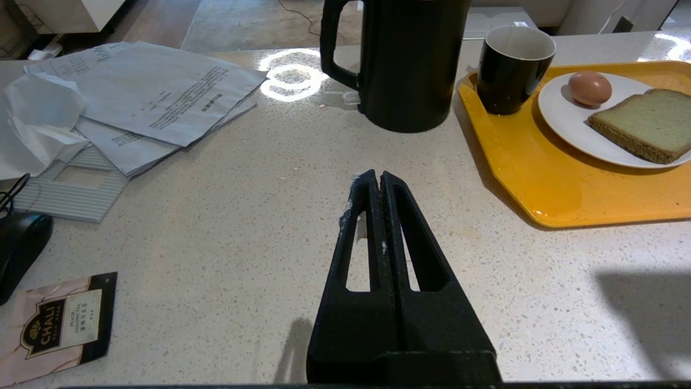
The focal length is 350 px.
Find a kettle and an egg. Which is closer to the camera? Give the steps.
Kettle: pixel (401, 82), depth ~ 44.2 cm
Egg: pixel (589, 84), depth ~ 48.8 cm
Depths: 44.2 < 48.8
Closer to the camera: kettle
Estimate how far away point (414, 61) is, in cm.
41.8
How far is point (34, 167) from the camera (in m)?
0.446
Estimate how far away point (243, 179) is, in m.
0.448
